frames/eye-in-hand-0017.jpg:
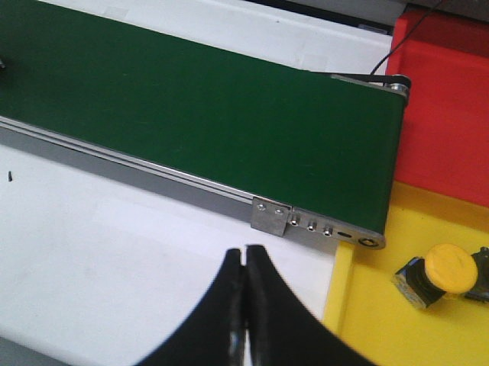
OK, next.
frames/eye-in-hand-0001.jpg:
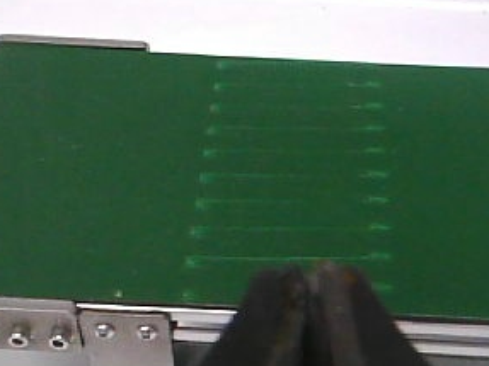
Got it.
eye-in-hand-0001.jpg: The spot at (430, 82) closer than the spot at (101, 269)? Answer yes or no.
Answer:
No
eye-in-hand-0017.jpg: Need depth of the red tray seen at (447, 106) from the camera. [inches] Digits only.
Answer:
17.9
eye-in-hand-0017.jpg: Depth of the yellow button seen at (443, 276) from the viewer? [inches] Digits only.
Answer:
11.2
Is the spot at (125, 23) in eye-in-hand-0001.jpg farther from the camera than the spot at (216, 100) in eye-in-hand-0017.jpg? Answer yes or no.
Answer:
Yes
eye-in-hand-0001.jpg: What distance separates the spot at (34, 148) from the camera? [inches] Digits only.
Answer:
14.0
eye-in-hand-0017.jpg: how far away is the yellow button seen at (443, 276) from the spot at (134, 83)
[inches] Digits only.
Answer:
12.6
